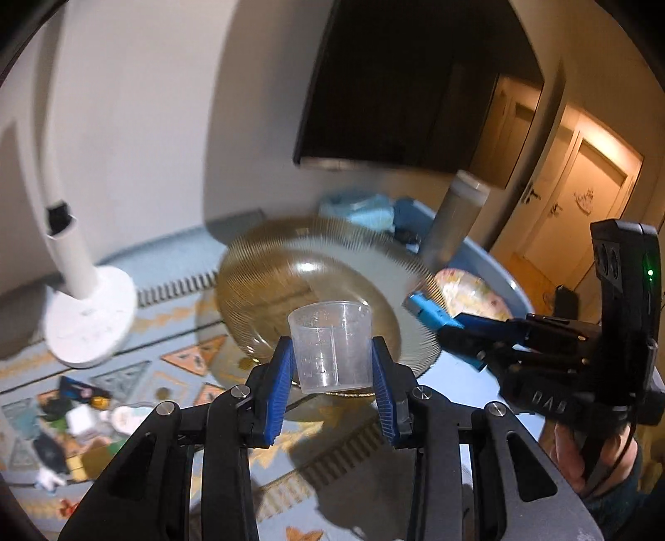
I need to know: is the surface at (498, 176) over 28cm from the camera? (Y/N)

Y

